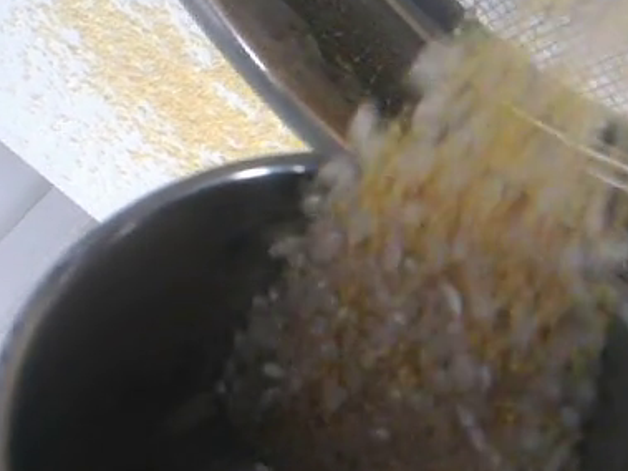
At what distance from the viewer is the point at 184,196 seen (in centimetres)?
9.5

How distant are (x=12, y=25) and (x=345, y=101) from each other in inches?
9.40

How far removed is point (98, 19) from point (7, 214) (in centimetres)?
64.6

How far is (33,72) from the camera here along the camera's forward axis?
0.38 m

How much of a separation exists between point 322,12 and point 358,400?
0.10 metres

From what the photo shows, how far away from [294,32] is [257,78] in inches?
0.51

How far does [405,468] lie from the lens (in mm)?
94

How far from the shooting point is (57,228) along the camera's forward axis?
0.92 meters

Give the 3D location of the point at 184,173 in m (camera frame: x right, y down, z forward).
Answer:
(-0.060, -0.029, 0.377)

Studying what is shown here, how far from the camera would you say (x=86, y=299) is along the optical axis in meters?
0.09

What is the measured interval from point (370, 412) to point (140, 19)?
224 mm

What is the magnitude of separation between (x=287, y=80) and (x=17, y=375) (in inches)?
3.72

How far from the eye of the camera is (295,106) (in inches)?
6.37

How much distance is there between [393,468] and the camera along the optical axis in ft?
0.31

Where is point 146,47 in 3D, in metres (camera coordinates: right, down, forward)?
(-0.062, -0.069, 0.300)

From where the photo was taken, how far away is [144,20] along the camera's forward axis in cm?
28.5

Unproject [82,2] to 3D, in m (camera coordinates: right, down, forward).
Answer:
(-0.085, -0.086, 0.301)

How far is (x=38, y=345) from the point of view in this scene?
0.09m
